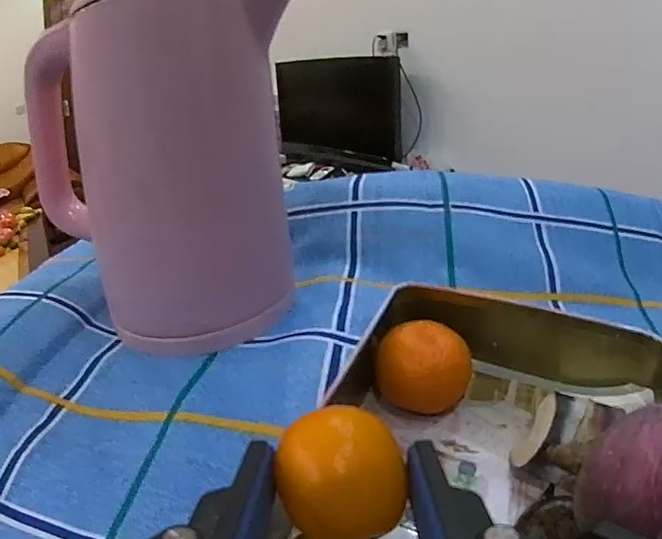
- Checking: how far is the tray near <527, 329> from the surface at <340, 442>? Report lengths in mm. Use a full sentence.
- The tray near <527, 329> and the surface at <340, 442> sit about 147 mm from each other.
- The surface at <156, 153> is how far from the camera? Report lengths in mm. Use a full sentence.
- Seen from the camera, the surface at <156, 153> lies at a depth of 218 mm.
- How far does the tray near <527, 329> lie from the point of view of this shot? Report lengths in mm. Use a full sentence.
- The tray near <527, 329> sits 212 mm from the camera.
